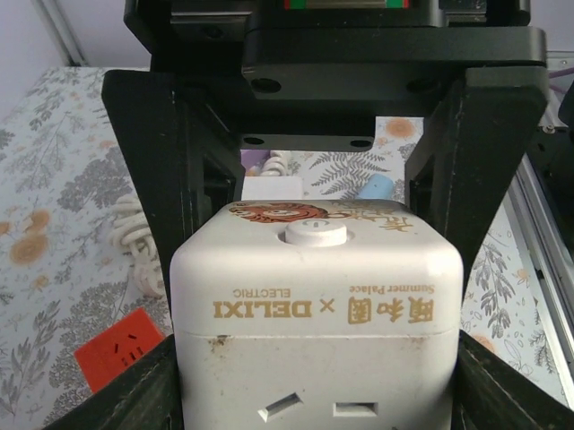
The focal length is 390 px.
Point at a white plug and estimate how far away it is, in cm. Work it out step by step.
Location: (318, 282)
Edge pixels: (173, 315), (458, 315)
Size in pixels = 458 - 173 = 285 px
Physical size ≈ 5.4 cm
Distance = focal length × physical size / size in pixels = 390 × 5.4 / 285 = 7.4 cm
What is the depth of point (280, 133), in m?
0.135
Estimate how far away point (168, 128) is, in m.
0.094
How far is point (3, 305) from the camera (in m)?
0.388
